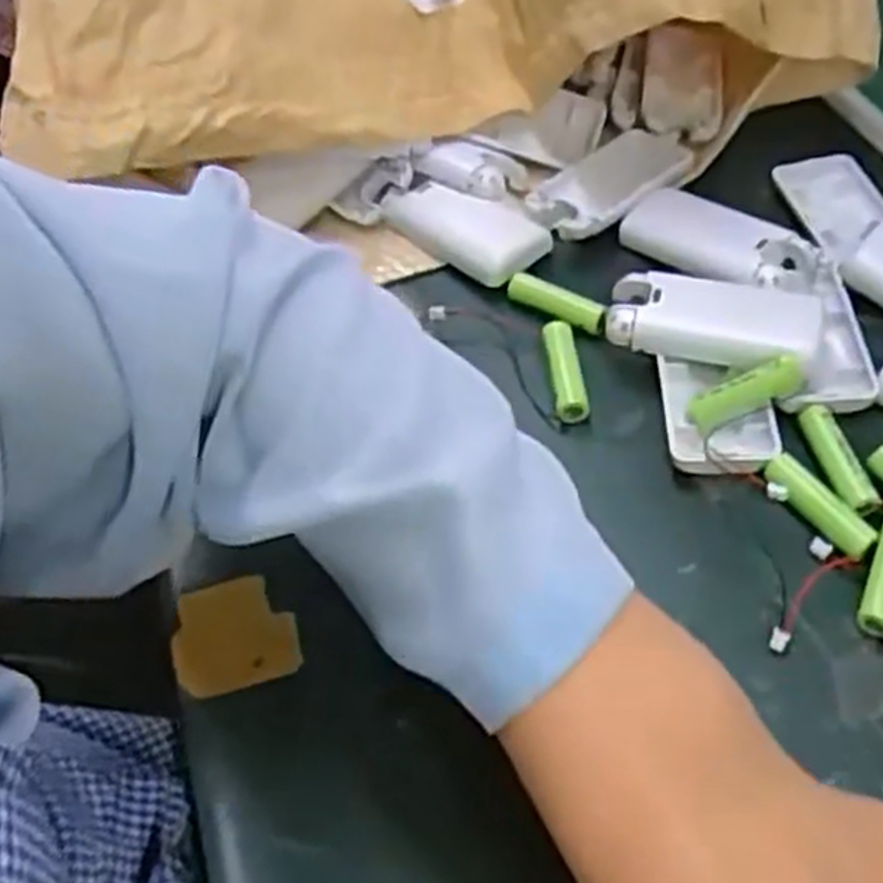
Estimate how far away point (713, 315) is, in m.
0.445
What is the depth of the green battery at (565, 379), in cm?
45.1
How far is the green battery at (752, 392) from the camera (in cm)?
42.5
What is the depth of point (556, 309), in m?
0.475
